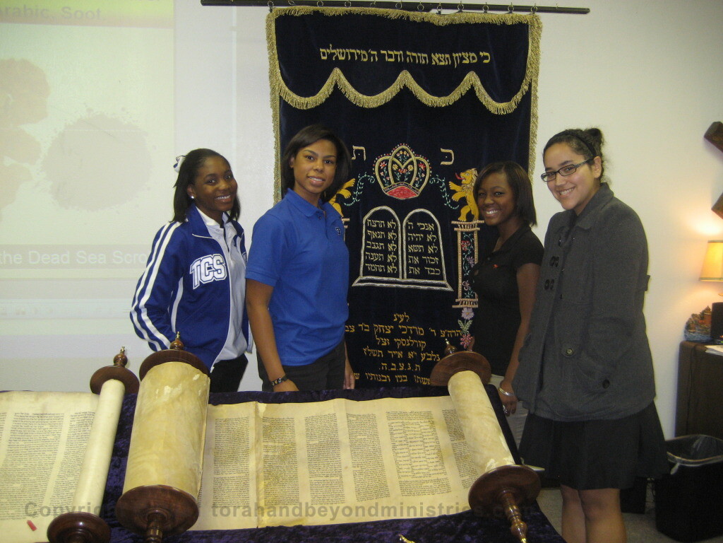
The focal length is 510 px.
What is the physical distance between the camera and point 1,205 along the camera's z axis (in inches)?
102

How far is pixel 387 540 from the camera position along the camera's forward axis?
1008mm

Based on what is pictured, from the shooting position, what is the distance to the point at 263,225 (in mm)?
1755

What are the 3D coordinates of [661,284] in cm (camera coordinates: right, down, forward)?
(182, 8, 309)

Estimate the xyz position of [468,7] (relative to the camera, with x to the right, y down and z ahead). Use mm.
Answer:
(572, -1410, 2730)

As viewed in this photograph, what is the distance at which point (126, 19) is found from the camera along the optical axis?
2609 millimetres

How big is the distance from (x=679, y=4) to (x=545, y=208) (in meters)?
1.42

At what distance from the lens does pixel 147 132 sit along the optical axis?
2680mm

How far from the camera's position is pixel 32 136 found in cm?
260

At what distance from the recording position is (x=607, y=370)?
1.38 metres

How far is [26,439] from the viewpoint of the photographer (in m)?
1.07

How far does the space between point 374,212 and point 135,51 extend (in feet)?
4.86

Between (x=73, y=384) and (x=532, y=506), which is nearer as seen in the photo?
(x=532, y=506)

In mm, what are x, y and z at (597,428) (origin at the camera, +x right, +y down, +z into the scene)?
(656, 434, 1418)

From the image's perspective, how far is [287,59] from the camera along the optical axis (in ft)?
8.48

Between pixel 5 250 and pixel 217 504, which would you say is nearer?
pixel 217 504

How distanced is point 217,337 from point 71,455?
83 cm

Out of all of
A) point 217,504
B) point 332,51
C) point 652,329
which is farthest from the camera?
point 652,329

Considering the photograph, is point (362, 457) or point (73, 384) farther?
point (73, 384)

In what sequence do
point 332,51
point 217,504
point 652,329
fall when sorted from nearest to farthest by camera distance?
point 217,504
point 332,51
point 652,329

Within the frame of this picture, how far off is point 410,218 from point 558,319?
135 cm

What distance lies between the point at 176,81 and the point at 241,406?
2.10 m

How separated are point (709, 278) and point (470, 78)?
5.96 feet
